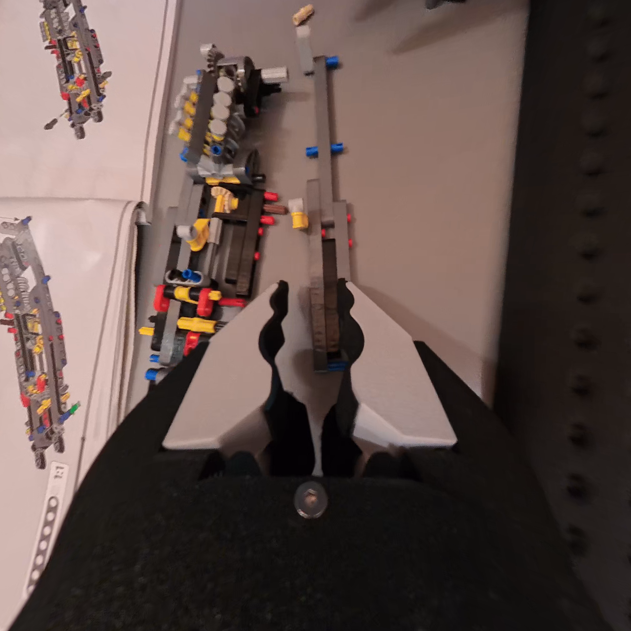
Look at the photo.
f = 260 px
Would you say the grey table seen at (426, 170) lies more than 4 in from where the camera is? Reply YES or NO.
YES

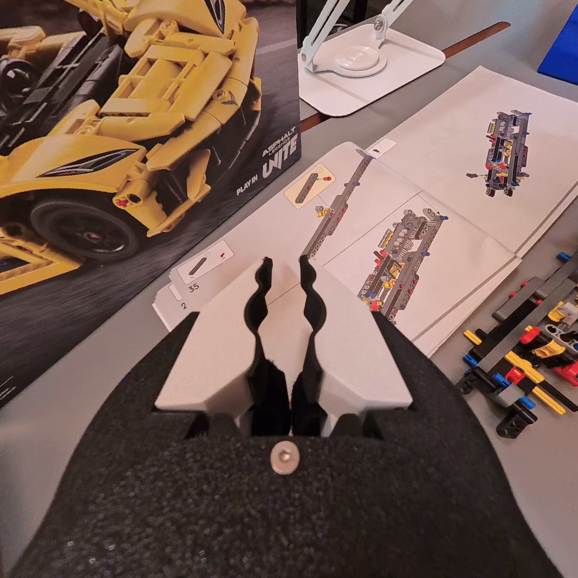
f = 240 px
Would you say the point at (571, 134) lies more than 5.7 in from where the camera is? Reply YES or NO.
YES

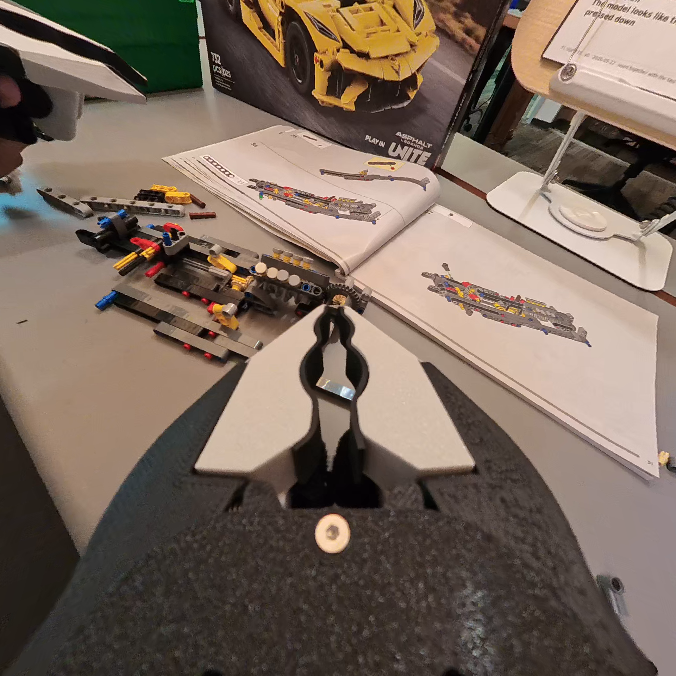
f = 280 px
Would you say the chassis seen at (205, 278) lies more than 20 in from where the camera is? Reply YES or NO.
NO

